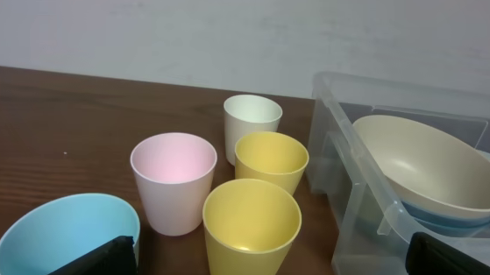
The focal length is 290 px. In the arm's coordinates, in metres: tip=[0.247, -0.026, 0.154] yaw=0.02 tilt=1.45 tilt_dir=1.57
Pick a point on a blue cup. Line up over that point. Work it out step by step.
Blue cup: pixel (80, 221)
Where the gripper would land: below the picture
Gap right in the picture ≈ -0.120 m
Gap up in the picture ≈ 0.084 m
Picture right, in the arm's axes = (cos(yaw), sin(yaw)) = (cos(0.02), sin(0.02)) = (1.000, 0.020)
Picture up, in the arm's axes = (-sin(yaw), cos(yaw)) = (-0.020, 1.000)
Move = gap right × picture right + gap up × picture up = -0.120 × (1.000, 0.020) + 0.084 × (-0.020, 1.000) = (-0.122, 0.082) m
Goal = tip + move = (0.247, -0.026) + (-0.122, 0.082) = (0.125, 0.056) m
Distance to move = √((-0.122)² + 0.082²) = 0.147 m
Lined up before the move (within 0.02 m)? 0.147 ≥ 0.02, so no
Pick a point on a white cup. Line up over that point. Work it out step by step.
White cup: pixel (252, 112)
Where the gripper would land: below the picture
Gap right in the picture ≈ -0.001 m
Gap up in the picture ≈ 0.292 m
Picture right, in the arm's axes = (cos(yaw), sin(yaw)) = (cos(0.02), sin(0.02)) = (1.000, 0.020)
Picture up, in the arm's axes = (-sin(yaw), cos(yaw)) = (-0.020, 1.000)
Move = gap right × picture right + gap up × picture up = -0.001 × (1.000, 0.020) + 0.292 × (-0.020, 1.000) = (-0.007, 0.292) m
Goal = tip + move = (0.247, -0.026) + (-0.007, 0.292) = (0.240, 0.266) m
Distance to move = √((-0.007)² + 0.292²) = 0.292 m
Lined up before the move (within 0.02 m)? 0.292 ≥ 0.02, so no
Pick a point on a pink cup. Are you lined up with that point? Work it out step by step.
Pink cup: pixel (173, 158)
Where the gripper would land: below the picture
Gap right in the picture ≈ -0.077 m
Gap up in the picture ≈ 0.180 m
Picture right, in the arm's axes = (cos(yaw), sin(yaw)) = (cos(0.02), sin(0.02)) = (1.000, 0.020)
Picture up, in the arm's axes = (-sin(yaw), cos(yaw)) = (-0.020, 1.000)
Move = gap right × picture right + gap up × picture up = -0.077 × (1.000, 0.020) + 0.180 × (-0.020, 1.000) = (-0.081, 0.178) m
Goal = tip + move = (0.247, -0.026) + (-0.081, 0.178) = (0.166, 0.152) m
Distance to move = √((-0.081)² + 0.178²) = 0.196 m
Lined up (within 0.02 m)? 0.196 ≥ 0.02, so no
